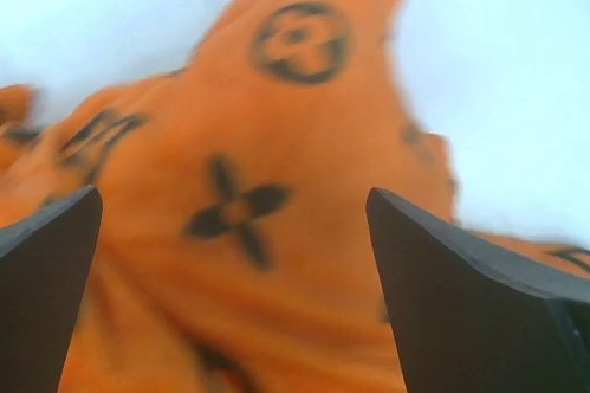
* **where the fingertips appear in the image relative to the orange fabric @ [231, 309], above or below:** above
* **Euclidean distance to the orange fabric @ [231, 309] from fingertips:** 3.9 in
